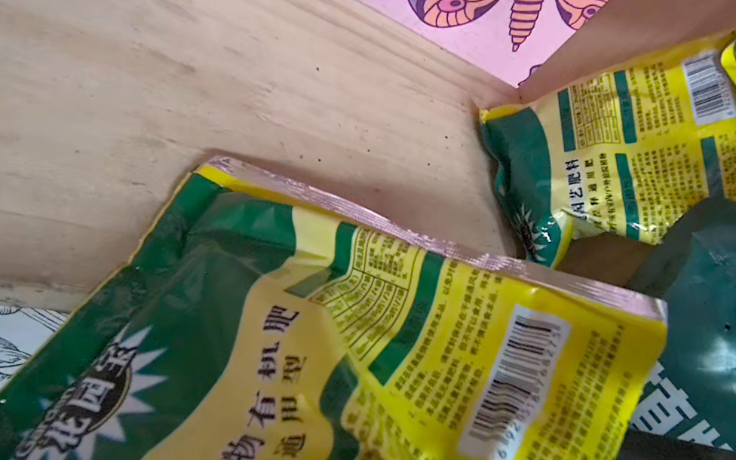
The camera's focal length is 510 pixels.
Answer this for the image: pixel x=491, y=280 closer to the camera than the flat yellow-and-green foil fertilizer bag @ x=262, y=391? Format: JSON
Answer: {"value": false}
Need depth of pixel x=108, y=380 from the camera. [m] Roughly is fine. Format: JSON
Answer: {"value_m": 0.11}
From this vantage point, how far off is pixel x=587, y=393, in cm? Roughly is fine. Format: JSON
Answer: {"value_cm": 11}
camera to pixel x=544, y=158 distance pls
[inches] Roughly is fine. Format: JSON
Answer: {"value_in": 11}
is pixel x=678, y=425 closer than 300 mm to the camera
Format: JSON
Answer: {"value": true}
